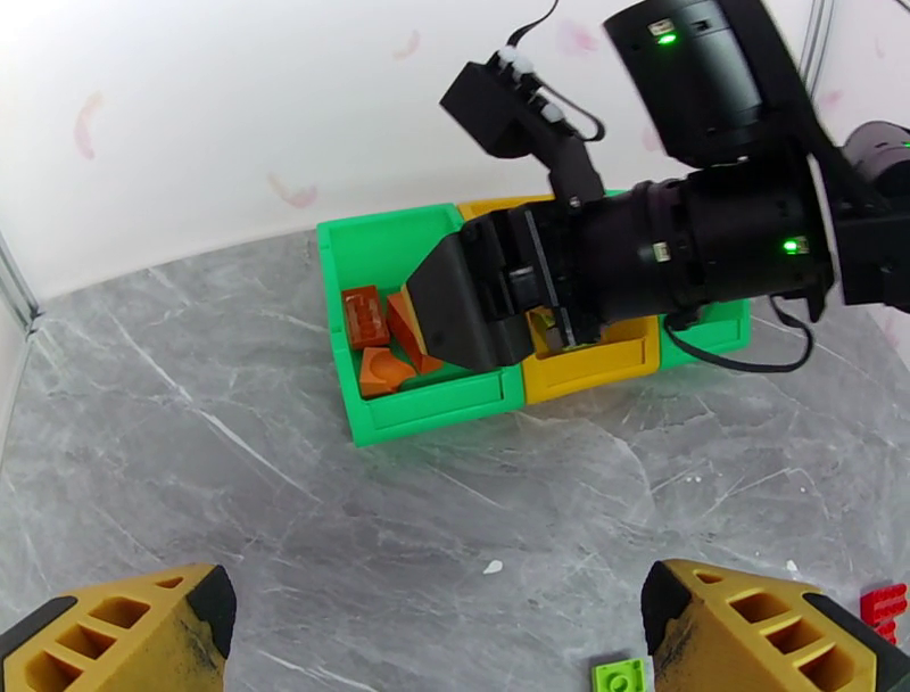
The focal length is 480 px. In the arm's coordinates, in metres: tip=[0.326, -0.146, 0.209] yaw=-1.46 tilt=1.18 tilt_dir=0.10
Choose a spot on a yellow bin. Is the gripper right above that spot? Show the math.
Yellow bin: pixel (627, 354)
Going straight down, the gripper lands at: (430, 658)
Error right in the picture ≈ 0.148 m
Error up in the picture ≈ 0.206 m
Picture right, in the arm's axes = (cos(yaw), sin(yaw)) = (cos(-1.46), sin(-1.46)) = (0.111, -0.994)
Picture up, in the arm's axes = (-sin(yaw), cos(yaw)) = (0.994, 0.111)
Move = error right × picture right + error up × picture up = 0.148 × (0.111, -0.994) + 0.206 × (0.994, 0.111) = (0.221, -0.124) m
Target = tip + move = (0.326, -0.146) + (0.221, -0.124) = (0.547, -0.270) m
Length of the move = √(0.221² + (-0.124)²) = 0.253 m
Lined up (within 0.02 m)? 0.253 ≥ 0.02, so no
